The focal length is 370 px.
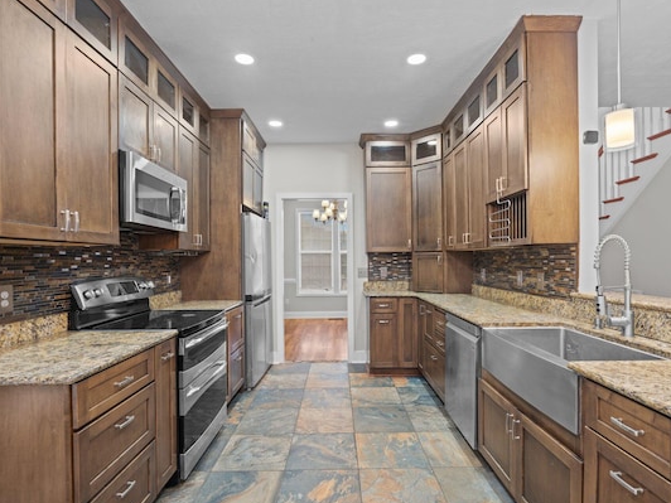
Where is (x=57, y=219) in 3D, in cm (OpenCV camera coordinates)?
(-117, -13, 158)

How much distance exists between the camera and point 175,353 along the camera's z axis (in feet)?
6.72

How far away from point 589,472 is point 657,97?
3.56 metres

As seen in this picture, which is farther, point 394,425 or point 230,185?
point 230,185

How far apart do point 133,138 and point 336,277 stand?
18.1ft

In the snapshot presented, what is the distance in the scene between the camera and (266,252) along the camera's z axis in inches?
158

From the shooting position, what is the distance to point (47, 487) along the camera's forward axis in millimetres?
1260

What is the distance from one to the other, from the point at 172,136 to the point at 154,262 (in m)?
1.04

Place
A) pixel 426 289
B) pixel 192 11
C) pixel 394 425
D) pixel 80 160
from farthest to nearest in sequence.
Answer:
pixel 426 289 → pixel 394 425 → pixel 192 11 → pixel 80 160

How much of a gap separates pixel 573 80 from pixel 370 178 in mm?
2258

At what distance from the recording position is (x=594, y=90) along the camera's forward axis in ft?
7.28

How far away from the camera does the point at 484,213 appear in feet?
9.53

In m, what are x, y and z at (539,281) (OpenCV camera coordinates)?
(1.49, 0.22, 2.67)

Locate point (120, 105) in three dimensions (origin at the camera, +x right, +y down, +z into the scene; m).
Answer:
(-1.16, -0.79, 2.03)

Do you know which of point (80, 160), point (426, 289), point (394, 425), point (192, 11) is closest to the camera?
point (80, 160)

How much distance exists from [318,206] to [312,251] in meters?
0.92

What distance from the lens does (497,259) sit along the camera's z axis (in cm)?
342

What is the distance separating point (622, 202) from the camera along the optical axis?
12.0 feet

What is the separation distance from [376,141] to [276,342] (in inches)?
104

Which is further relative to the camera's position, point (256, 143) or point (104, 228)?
point (256, 143)

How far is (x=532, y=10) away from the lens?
2.11 m

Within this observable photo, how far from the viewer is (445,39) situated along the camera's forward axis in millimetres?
2342
